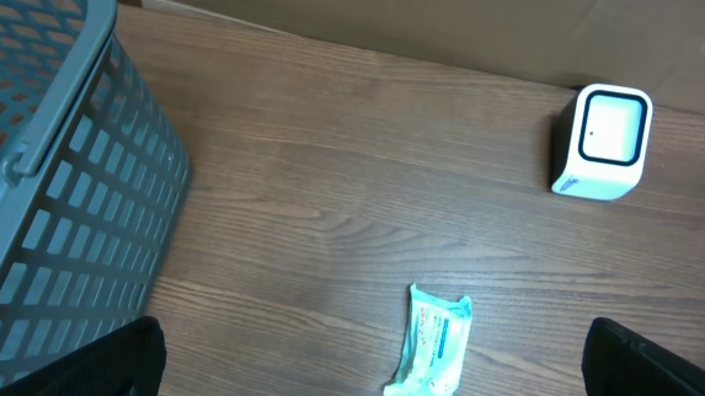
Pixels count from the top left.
Checking the spot at pixel [523, 383] against the spot at pixel [293, 188], the farther from the camera turns out to be the spot at pixel [293, 188].
The spot at pixel [475, 292] has a depth from the camera of 0.480 m.
distance from the spot at pixel [293, 188] to the spot at pixel [633, 288] is roughly 0.444 m
The range from the camera to the spot at pixel [303, 166] is 0.537 m.
The distance between the camera and the spot at pixel [633, 288] comes out to 0.475 m.
Between the spot at pixel [303, 166] and the spot at pixel [623, 153], the distance is 0.393 m.
The photo places the spot at pixel [623, 153] at a depth of 0.456 m.
